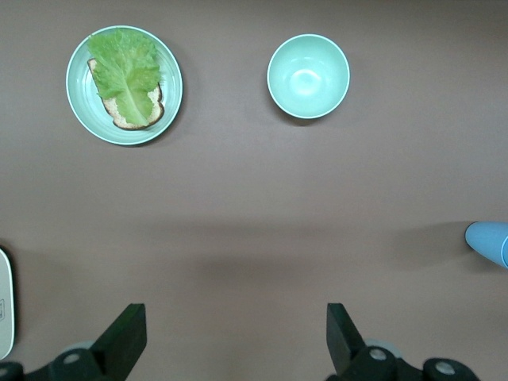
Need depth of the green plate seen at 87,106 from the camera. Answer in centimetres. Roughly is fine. Around 54 cm.
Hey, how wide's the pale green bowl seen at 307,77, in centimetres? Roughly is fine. Around 14 cm.
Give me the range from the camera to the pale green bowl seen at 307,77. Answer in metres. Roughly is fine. Around 0.54 m.
